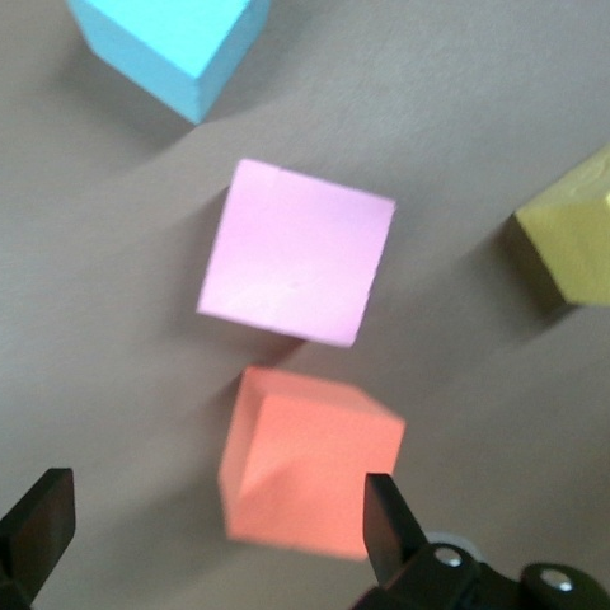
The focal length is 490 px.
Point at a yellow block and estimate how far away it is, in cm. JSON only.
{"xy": [590, 225], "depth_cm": 21.8}
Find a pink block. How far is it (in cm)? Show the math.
Position in the image: (299, 247)
Edge pixels: (218, 233), (373, 278)
Span in the image = √((373 - 218)² + (278 - 233)²) = 161 px
True span ≈ 6.3 cm
Depth = focal length · true span / span in the image = 490 · 6.3 / 161 = 19.2 cm
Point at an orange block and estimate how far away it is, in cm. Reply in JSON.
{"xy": [306, 437], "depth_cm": 19.6}
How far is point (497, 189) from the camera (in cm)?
25.8
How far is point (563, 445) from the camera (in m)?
0.275
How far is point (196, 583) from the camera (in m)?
0.261
